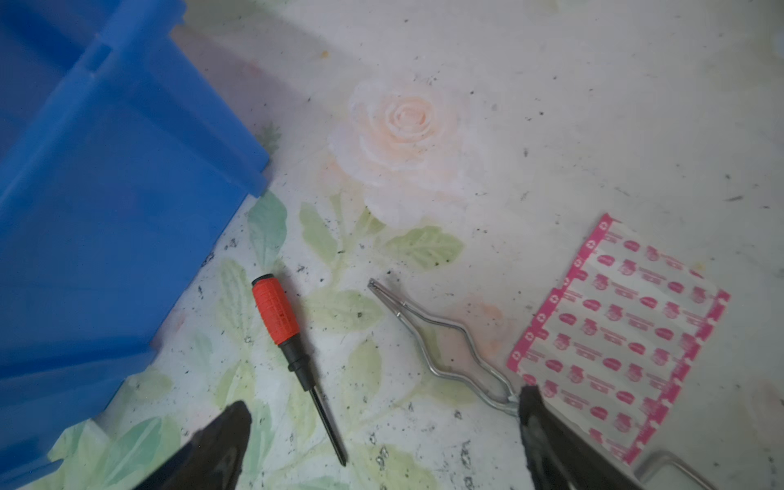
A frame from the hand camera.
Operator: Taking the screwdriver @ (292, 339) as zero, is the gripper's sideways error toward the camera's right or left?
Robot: Right.
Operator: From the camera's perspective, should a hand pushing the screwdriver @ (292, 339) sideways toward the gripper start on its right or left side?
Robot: Left.
